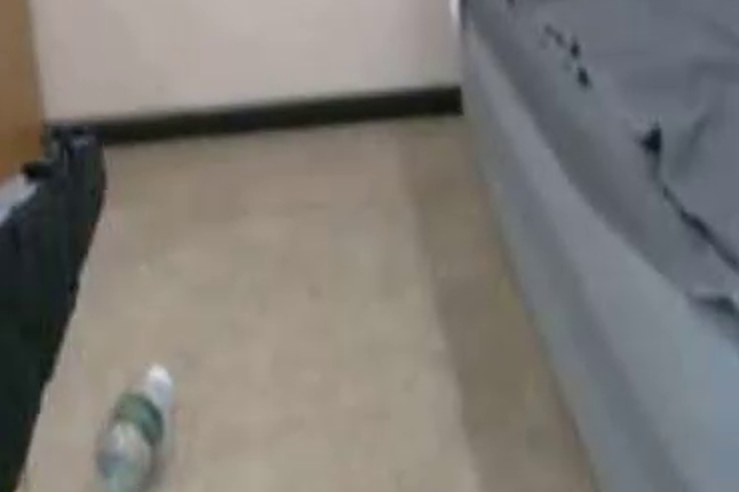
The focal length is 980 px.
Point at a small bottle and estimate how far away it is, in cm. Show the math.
Location: (141, 417)
Opposite edges: (111, 490), (161, 368)
Size in the image = sqrt((161 - 111)**2 + (490 - 368)**2) = 132 px
True size ~ 15.1 cm
Depth = focal length * true size / size in the image = 980 * 15.1 / 132 = 112.1 cm
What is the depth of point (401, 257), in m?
1.47
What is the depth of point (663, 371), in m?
0.69
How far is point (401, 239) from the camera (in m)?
1.52
